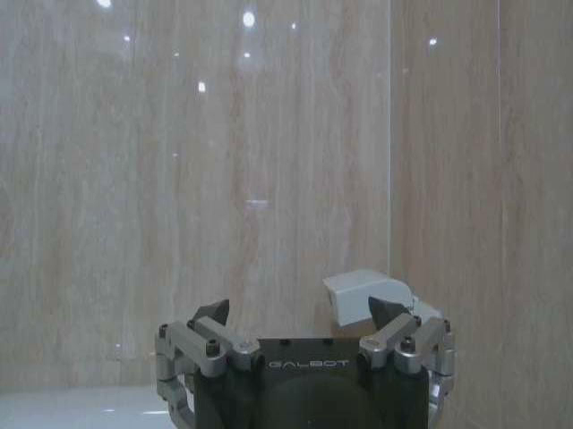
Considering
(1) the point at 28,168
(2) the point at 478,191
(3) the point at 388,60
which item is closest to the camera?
(2) the point at 478,191

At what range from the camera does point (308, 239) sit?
46.0cm

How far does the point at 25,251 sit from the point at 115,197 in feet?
0.423

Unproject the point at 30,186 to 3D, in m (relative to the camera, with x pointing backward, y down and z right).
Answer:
(-0.417, -0.043, -0.376)

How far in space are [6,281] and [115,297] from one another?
142 mm

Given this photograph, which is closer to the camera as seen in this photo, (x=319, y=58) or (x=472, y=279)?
(x=472, y=279)

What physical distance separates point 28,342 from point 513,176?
0.624 metres

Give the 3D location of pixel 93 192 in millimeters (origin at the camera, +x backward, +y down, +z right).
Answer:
(-428, -37, -292)

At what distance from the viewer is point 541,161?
275mm

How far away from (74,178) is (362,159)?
0.445 m

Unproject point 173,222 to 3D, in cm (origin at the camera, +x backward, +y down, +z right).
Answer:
(-43.7, -0.3, -17.6)

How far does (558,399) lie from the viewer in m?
0.258

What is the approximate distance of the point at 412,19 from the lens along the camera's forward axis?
50.3 centimetres

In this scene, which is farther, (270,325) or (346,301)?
(270,325)

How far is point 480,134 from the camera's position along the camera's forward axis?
34.9cm

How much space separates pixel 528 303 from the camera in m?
0.285

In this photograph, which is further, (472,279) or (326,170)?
(326,170)

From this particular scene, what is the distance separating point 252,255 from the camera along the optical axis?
44.7cm

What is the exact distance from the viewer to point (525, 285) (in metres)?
0.288

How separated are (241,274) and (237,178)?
0.372 feet

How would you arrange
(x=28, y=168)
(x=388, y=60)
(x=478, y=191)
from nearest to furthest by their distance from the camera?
(x=478, y=191) < (x=28, y=168) < (x=388, y=60)

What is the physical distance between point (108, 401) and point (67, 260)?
16.2 cm

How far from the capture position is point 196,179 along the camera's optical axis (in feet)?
1.475
